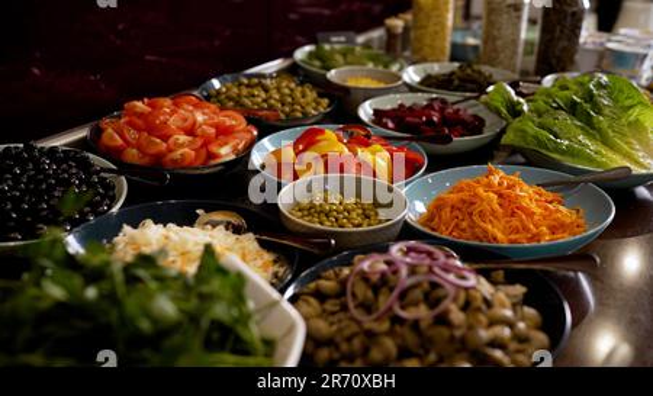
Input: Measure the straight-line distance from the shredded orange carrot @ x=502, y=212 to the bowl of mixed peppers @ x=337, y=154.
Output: 0.8ft
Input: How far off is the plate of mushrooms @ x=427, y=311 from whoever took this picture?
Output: 3.3ft
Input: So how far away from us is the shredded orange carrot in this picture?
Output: 4.1ft
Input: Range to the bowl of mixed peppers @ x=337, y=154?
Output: 4.4ft
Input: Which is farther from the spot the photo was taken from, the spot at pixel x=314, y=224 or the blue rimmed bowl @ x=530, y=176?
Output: the blue rimmed bowl @ x=530, y=176
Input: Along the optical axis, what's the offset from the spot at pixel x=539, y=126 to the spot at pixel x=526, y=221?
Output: -0.8ft
